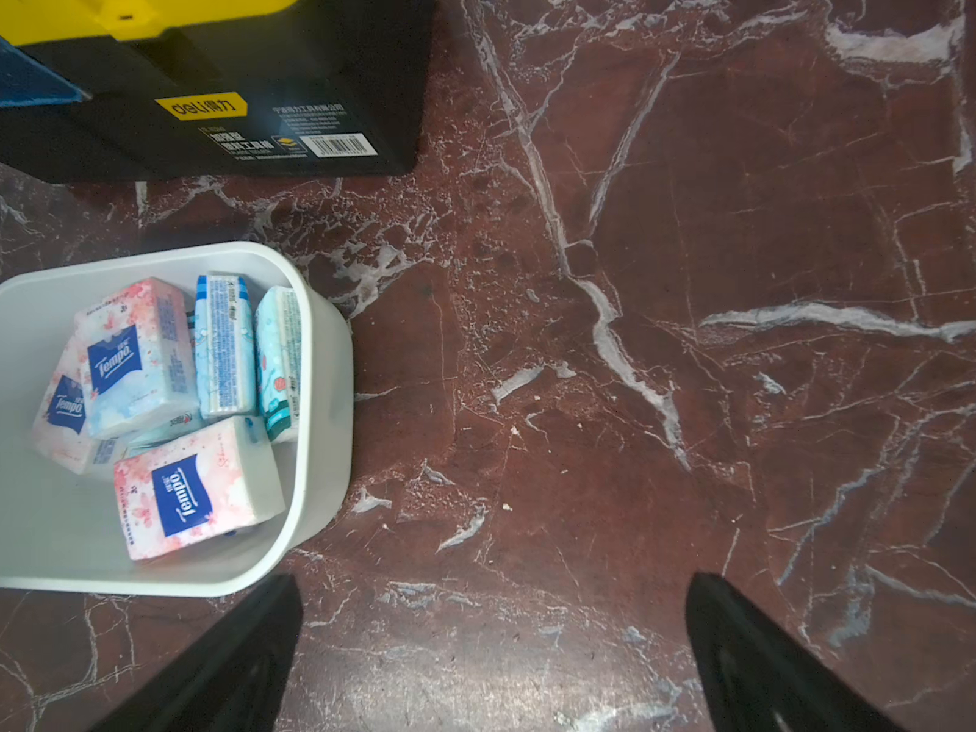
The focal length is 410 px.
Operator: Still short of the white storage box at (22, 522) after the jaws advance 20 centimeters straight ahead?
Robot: No
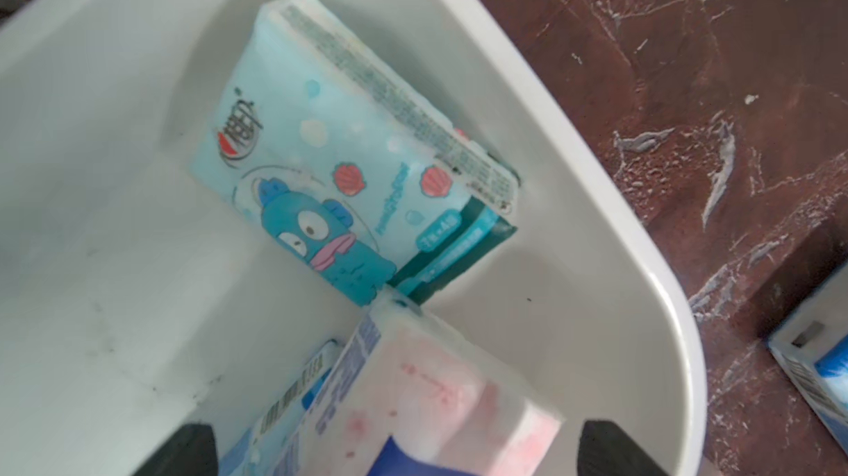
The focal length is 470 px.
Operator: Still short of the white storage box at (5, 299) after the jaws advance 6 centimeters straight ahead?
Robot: No
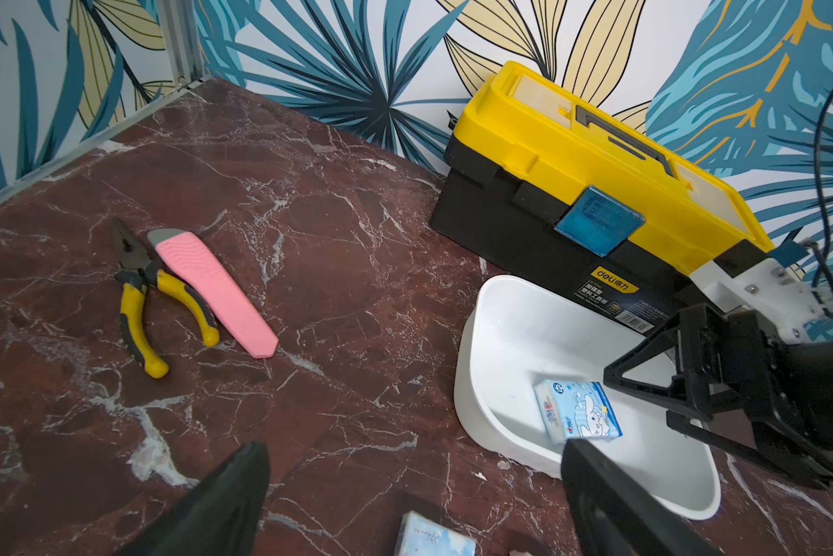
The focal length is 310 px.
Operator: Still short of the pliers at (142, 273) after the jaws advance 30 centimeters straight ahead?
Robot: No
